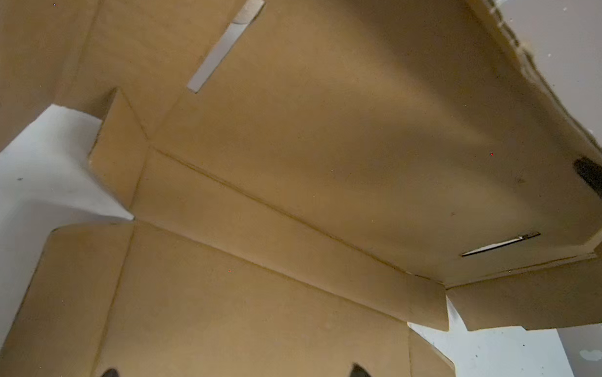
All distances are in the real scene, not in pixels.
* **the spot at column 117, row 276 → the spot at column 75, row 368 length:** 4.4 centimeters.
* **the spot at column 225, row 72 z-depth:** 15.9 centimeters.
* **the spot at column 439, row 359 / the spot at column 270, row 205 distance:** 23.1 centimeters.
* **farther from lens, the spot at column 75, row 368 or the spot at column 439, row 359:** The spot at column 439, row 359.
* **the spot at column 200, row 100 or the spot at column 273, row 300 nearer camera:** The spot at column 200, row 100.
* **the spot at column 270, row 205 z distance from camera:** 25.6 centimeters.
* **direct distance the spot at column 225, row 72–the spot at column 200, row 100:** 2.2 centimeters.
